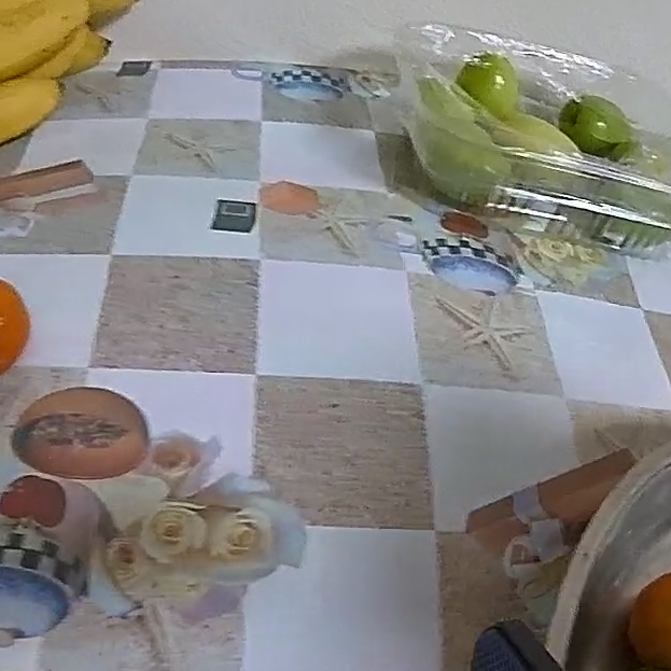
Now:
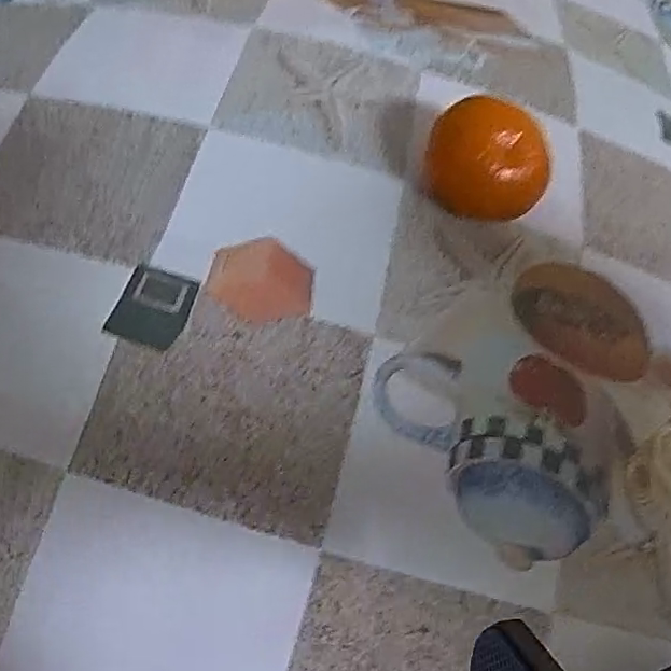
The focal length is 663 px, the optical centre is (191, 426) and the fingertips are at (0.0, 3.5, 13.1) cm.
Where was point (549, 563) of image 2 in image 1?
[30, 639]
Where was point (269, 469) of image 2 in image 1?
out of view
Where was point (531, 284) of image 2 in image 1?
[32, 416]
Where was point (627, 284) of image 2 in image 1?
[132, 387]
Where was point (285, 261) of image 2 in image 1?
out of view
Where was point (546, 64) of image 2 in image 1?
[101, 202]
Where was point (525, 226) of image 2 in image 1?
[30, 368]
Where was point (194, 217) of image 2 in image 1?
out of view
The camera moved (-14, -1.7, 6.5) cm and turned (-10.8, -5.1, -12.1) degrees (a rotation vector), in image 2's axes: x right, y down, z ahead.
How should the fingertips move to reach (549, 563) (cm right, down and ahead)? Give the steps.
Match in image 1: (30, 639)
Lens distortion: too large to triangulate
Depth: about 15.6 cm
Right of the camera: about 9.6 cm
Down from the camera: about 3.7 cm
Offset = (right, down, depth) - fingertips = (9.6, 3.7, 15.6) - (0.0, 3.5, 13.1) = (9.6, 0.2, 2.5) cm
Would the fingertips close on that exact spot? no
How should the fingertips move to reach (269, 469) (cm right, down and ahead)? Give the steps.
Match in image 1: out of view, so can't triangulate
Depth: about 16.6 cm
Right of the camera = (x - centre x) * depth / focal length = (269 - 191) * 16.6 / 663 = 2.0 cm
Down from the camera = (y - centre y) * depth / focal length = (469 - 426) * 16.6 / 663 = 1.1 cm
Offset = (right, down, depth) - fingertips = (2.0, 1.1, 16.6) - (0.0, 3.5, 13.1) = (2.0, -2.4, 3.5) cm
Would the fingertips close on that exact spot? no
